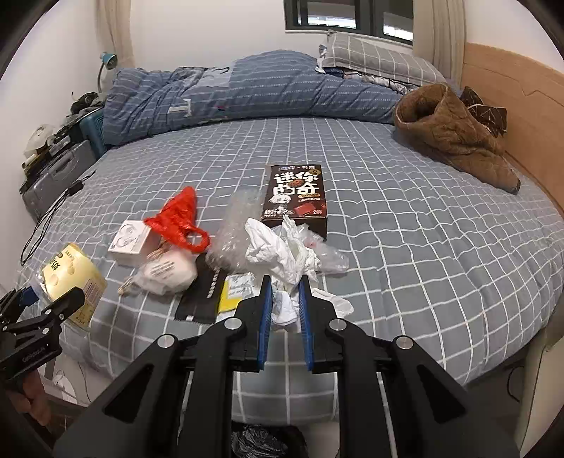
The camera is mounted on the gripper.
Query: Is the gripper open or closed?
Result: It looks open.
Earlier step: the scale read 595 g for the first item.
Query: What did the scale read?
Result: 595 g
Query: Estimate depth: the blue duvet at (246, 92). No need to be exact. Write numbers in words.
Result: twenty-nine inches
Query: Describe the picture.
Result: Black gripper or robot parts are in front of a bed with a striped grey-blue cover, on which lie boxes, plastic bags, a red item and a bundled brown item.
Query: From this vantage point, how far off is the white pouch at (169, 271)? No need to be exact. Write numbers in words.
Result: nine inches
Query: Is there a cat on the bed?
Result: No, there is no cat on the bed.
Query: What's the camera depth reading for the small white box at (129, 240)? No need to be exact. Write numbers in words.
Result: eleven inches
